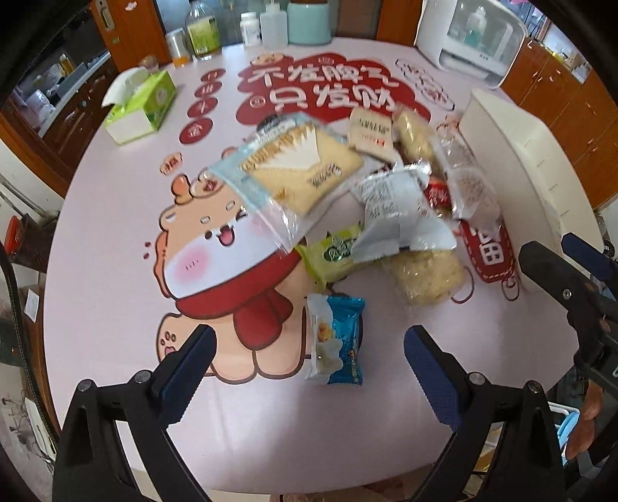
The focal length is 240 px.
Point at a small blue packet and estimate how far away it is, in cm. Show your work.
Pixel: (333, 316)
Edges: (310, 338), (358, 340)
Size in the image = √((358 - 310)² + (340 - 338)²) = 48 px
Real size ≈ 4.1 cm
Depth = focal length · real size / size in the image = 240 · 4.1 / 48 = 20.5 cm
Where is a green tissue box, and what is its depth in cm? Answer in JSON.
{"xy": [140, 117], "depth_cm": 25.7}
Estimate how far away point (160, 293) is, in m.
0.218
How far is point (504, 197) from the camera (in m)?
0.237
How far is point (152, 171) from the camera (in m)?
0.270
